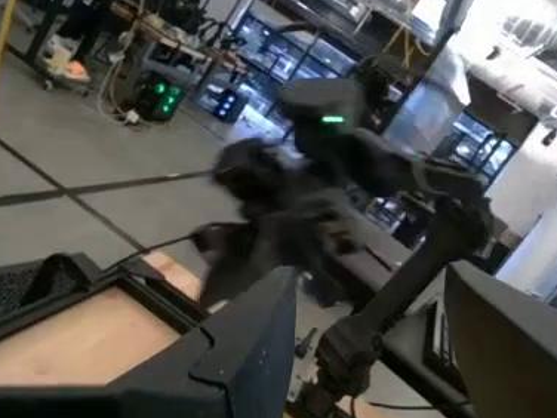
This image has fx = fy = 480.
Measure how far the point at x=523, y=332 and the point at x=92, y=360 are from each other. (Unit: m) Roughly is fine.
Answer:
About 0.62 m
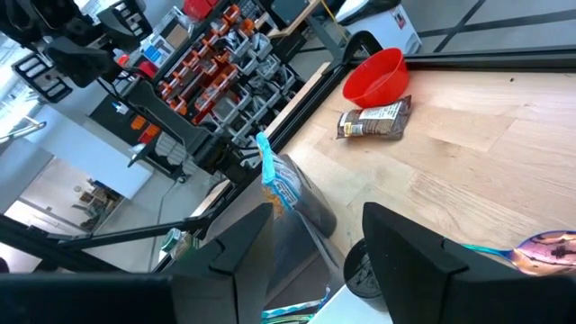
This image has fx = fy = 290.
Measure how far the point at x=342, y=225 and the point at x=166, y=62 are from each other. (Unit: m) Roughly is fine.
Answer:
About 2.02 m
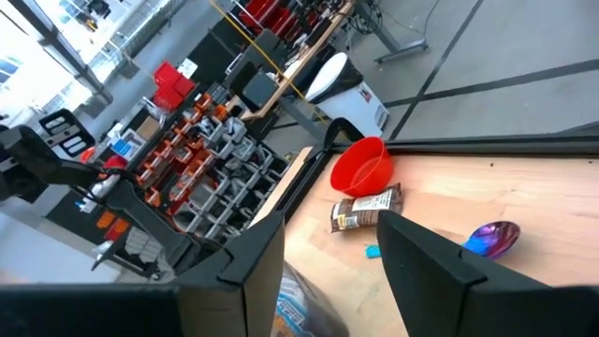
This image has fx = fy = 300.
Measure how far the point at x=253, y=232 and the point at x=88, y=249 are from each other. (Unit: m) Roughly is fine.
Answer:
About 5.21 m
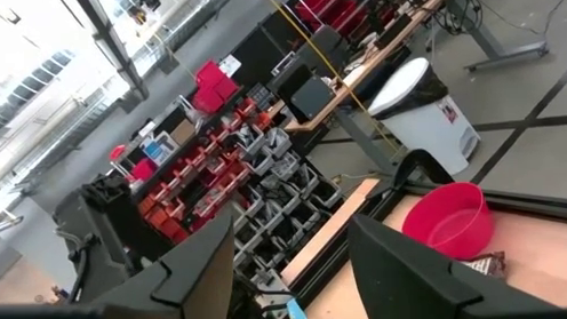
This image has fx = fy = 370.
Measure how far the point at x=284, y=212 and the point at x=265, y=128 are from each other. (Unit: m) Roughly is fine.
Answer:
About 0.53 m
